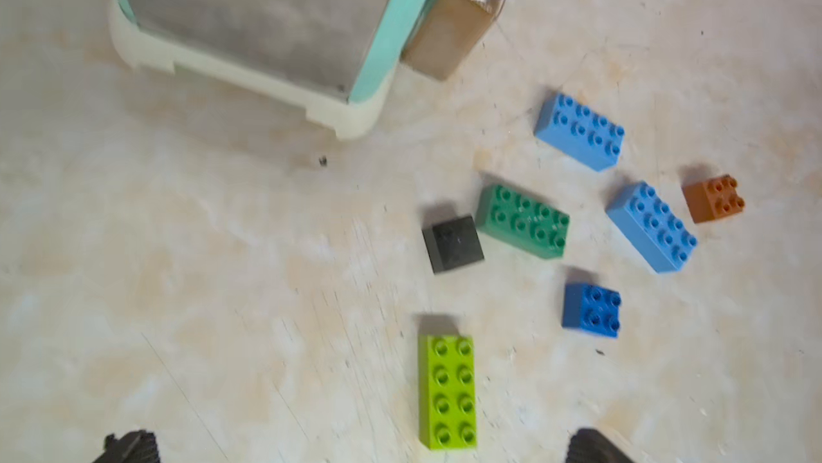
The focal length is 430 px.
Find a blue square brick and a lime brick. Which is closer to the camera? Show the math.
Blue square brick: at (593, 304), depth ~ 30.7 cm
Lime brick: at (447, 353), depth ~ 27.5 cm
Comparison: 27.5 < 30.7
Closer: lime brick
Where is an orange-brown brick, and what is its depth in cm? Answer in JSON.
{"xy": [713, 200], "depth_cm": 35.5}
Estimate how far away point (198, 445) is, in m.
0.251
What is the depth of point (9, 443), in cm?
23.0
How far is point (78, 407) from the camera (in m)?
0.241
